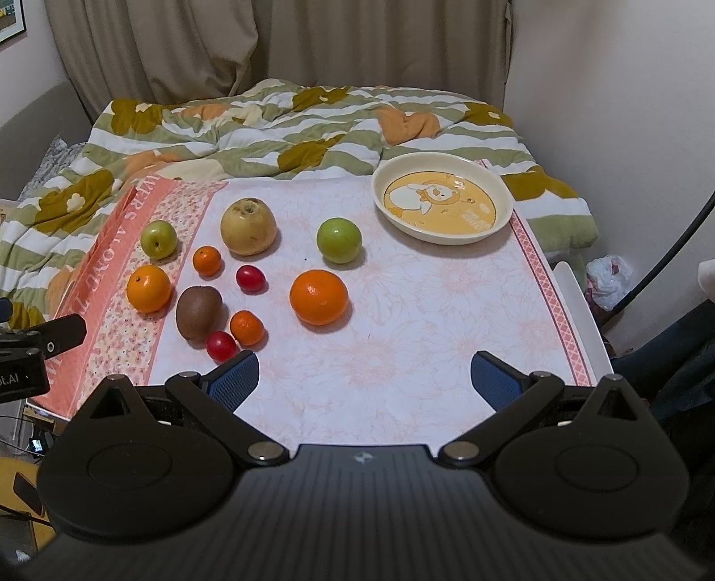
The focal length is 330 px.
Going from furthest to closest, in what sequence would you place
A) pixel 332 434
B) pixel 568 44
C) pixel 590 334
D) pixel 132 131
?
pixel 132 131 → pixel 568 44 → pixel 590 334 → pixel 332 434

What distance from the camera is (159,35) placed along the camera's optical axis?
0.956 meters

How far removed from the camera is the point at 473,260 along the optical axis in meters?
0.395

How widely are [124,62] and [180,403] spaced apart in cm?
176.2

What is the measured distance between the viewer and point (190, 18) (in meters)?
0.944

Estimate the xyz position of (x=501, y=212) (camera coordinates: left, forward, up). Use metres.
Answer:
(-0.194, 0.431, 0.087)

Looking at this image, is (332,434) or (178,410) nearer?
(178,410)

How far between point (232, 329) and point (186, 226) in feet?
0.752

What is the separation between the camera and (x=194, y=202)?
0.484 meters

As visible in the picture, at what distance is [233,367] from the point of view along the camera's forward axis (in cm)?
10.8

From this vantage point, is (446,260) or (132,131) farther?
(132,131)

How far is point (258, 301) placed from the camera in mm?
360

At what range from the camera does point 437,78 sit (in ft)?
4.483

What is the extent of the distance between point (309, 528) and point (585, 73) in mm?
1154

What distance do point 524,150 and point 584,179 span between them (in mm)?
216

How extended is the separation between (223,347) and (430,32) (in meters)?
1.507

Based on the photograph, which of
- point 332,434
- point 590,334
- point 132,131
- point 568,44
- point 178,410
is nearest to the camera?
point 178,410

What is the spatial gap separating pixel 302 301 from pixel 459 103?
1135mm

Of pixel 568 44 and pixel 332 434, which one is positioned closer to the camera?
pixel 332 434

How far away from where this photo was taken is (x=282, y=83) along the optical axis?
4.113 ft

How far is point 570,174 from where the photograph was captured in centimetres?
91.6

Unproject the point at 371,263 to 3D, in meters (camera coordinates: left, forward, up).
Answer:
(-0.012, 0.394, 0.013)

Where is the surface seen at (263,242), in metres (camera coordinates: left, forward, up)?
(0.118, 0.390, 0.039)
